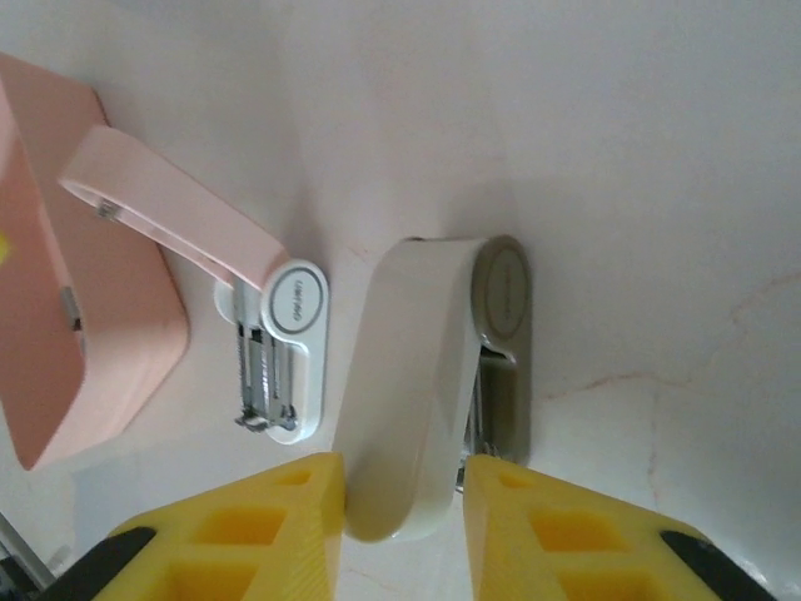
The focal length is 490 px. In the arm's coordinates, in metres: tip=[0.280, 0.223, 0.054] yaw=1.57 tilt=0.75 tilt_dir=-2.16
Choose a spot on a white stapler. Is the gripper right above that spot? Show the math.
White stapler: at (419, 376)
Where the gripper would land: (405, 476)
Offset right in the picture ≈ -0.001 m
Offset up in the picture ≈ 0.018 m
Picture right, in the arm's axes = (cos(yaw), sin(yaw)) = (cos(1.57), sin(1.57)) = (0.001, 1.000)
Picture up, in the arm's axes = (-sin(yaw), cos(yaw)) = (-1.000, 0.001)
Move = offset right · picture right + offset up · picture up = -0.001 · (0.001, 1.000) + 0.018 · (-1.000, 0.001) = (-0.018, -0.001) m
New position = tip + move = (0.280, 0.223) + (-0.018, -0.001) = (0.262, 0.222) m
Length of the move = √((-0.018)² + (-0.001)²) = 0.018 m
Lined up (within 0.02 m)? 0.018 < 0.02, so yes
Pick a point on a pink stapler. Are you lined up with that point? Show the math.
Pink stapler: at (282, 332)
Where the gripper would land: (405, 476)
Offset right in the picture ≈ -0.064 m
Offset up in the picture ≈ 0.019 m
Picture right, in the arm's axes = (cos(yaw), sin(yaw)) = (cos(1.57), sin(1.57)) = (0.001, 1.000)
Picture up, in the arm's axes = (-sin(yaw), cos(yaw)) = (-1.000, 0.001)
Move = offset right · picture right + offset up · picture up = -0.064 · (0.001, 1.000) + 0.019 · (-1.000, 0.001) = (-0.019, -0.064) m
New position = tip + move = (0.280, 0.223) + (-0.019, -0.064) = (0.261, 0.159) m
Length of the move = √((-0.019)² + (-0.064)²) = 0.067 m
Lined up (within 0.02 m)? 0.067 ≥ 0.02, so no
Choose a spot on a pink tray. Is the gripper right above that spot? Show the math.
Pink tray: at (63, 338)
Where the gripper would land: (405, 476)
Offset right in the picture ≈ -0.277 m
Offset up in the picture ≈ -0.005 m (measured parallel to the ground, though from here the point appears above the landing spot)
Picture right, in the arm's axes = (cos(yaw), sin(yaw)) = (cos(1.57), sin(1.57)) = (0.001, 1.000)
Picture up, in the arm's axes = (-sin(yaw), cos(yaw)) = (-1.000, 0.001)
Move = offset right · picture right + offset up · picture up = -0.277 · (0.001, 1.000) + (-0.005) · (-1.000, 0.001) = (0.005, -0.277) m
New position = tip + move = (0.280, 0.223) + (0.005, -0.277) = (0.285, -0.054) m
Length of the move = √(0.005² + (-0.277)²) = 0.277 m
Lined up (within 0.02 m)? 0.277 ≥ 0.02, so no
